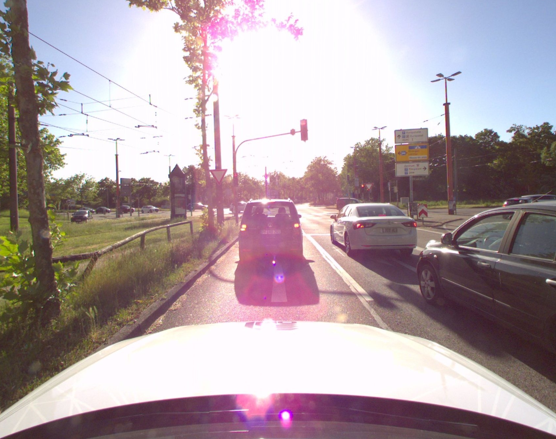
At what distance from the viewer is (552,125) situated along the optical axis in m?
61.7

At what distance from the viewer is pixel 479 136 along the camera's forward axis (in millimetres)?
67764

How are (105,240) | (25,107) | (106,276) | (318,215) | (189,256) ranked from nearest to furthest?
(25,107)
(106,276)
(189,256)
(105,240)
(318,215)

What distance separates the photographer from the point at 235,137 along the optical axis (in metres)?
39.7

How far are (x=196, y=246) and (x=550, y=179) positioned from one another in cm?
7262

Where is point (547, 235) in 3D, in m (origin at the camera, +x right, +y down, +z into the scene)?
(2.66, 0.15, 3.28)

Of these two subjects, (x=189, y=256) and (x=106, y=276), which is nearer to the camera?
(x=106, y=276)

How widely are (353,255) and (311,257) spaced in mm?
1164

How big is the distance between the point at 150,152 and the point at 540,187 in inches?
2720

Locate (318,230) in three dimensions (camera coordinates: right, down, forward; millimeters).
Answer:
(2053, 563, 16904)

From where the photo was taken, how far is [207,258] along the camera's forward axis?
26.2ft

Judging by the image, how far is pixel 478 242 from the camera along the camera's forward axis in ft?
13.6

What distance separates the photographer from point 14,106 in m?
3.52

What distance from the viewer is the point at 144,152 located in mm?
21986

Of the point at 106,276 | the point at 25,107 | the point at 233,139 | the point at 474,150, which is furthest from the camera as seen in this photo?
the point at 474,150

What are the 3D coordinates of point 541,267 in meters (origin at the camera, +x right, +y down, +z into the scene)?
(2.28, 0.41, 2.88)

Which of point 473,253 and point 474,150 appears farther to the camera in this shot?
point 474,150

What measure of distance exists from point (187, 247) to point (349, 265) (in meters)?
4.62

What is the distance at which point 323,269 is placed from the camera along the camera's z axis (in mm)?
7241

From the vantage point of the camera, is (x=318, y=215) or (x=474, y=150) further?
(x=474, y=150)

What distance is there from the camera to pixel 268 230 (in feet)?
26.7

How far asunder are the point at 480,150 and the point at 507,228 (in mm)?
67857

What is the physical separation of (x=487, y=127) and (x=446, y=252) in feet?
258
